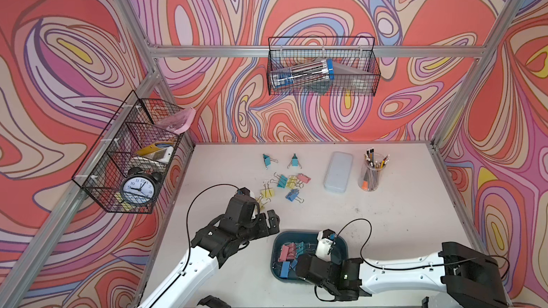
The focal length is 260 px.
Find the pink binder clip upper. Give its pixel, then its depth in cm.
(305, 179), 107.9 cm
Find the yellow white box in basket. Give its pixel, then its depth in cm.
(163, 152), 75.3 cm
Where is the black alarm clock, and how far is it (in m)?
(138, 189), 0.686 m
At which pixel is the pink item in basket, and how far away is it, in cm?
(178, 122), 78.6 cm
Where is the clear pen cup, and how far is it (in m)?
(373, 165), 0.932 m
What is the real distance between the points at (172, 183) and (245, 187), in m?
0.55
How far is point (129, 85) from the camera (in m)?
0.84
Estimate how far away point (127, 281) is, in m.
0.82
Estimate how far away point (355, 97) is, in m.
1.09
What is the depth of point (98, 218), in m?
0.71
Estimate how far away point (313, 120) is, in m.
1.18
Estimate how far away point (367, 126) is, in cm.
120.4
